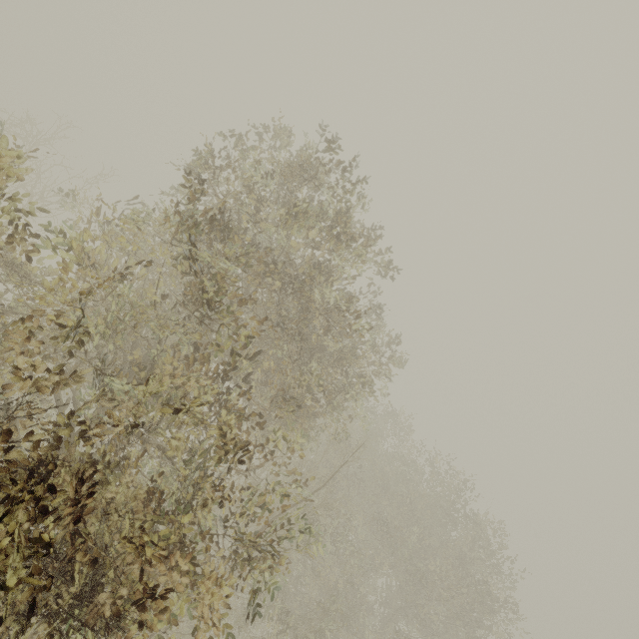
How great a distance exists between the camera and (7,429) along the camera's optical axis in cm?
236

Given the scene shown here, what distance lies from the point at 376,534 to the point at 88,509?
1598 cm

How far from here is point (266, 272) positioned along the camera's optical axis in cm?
598

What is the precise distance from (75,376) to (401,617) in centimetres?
1942

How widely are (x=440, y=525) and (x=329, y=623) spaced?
6.74 meters

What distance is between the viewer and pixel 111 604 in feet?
9.07

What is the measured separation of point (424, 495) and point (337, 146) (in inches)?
594

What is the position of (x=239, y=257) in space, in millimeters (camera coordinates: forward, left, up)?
(4391, 1105, 858)

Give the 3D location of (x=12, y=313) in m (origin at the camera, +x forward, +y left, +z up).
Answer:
(6.36, 6.11, 0.13)

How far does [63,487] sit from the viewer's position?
3031 mm

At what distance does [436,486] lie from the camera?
15.5 m

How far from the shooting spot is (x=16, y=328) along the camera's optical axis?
10.8 feet

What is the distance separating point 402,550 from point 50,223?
16372mm

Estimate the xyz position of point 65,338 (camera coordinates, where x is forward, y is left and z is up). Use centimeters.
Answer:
(329, 262, -20)

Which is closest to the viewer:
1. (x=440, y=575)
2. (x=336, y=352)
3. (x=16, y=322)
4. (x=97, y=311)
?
(x=16, y=322)

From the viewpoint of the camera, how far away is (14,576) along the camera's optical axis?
1.93m

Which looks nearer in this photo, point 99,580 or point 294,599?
point 99,580

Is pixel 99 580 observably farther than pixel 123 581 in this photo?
Yes

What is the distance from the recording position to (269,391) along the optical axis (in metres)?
7.84

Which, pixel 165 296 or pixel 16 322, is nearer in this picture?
pixel 16 322

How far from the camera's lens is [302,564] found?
13914mm

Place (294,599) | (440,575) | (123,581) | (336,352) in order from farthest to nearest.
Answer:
(294,599) > (440,575) > (336,352) > (123,581)

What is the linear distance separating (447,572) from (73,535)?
1424 cm
